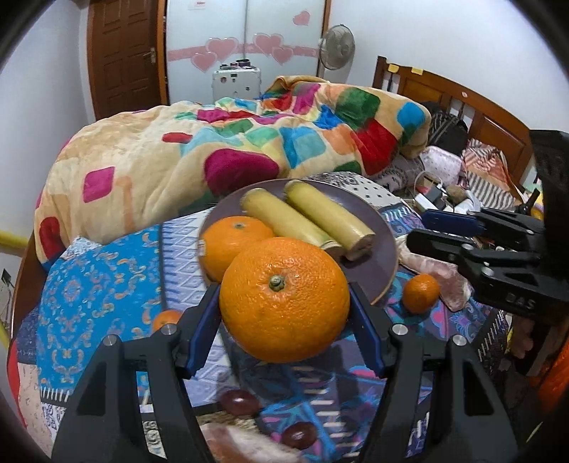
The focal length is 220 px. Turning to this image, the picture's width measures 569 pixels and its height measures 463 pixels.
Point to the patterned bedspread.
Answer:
(96, 285)

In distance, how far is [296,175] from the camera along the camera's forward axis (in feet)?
1.629

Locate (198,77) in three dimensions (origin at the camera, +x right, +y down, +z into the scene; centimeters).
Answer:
(-74.6, -130.5, 142.8)

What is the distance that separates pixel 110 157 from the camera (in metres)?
0.388

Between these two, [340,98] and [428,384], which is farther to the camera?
[340,98]

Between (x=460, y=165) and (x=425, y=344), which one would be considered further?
(x=460, y=165)

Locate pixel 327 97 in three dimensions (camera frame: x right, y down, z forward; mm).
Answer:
(148, -466, 664)

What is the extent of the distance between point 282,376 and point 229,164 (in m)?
0.349

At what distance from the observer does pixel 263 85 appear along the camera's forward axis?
5.584 feet

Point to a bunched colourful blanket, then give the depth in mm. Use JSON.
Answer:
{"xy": [213, 142], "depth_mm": 399}

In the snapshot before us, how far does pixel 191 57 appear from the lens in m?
1.279

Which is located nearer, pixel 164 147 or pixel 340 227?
pixel 340 227

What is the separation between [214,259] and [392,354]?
0.128 metres

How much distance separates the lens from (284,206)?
20.7 cm

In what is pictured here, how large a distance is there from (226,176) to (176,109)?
22.09 inches

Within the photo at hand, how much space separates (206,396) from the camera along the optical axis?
0.375 feet

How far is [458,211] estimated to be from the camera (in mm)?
546

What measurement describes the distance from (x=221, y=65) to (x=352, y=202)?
5.641ft

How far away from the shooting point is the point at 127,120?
568 millimetres
